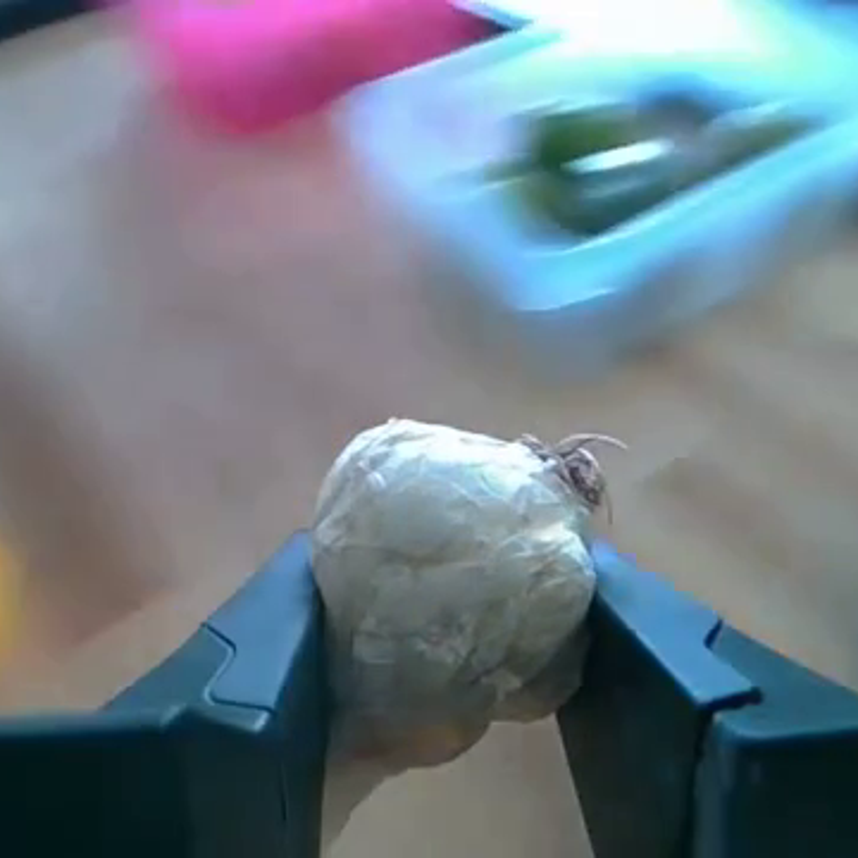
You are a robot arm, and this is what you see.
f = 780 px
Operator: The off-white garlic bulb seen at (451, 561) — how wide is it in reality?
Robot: 2.9 centimetres
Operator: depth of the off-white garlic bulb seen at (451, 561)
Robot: 8.2 centimetres
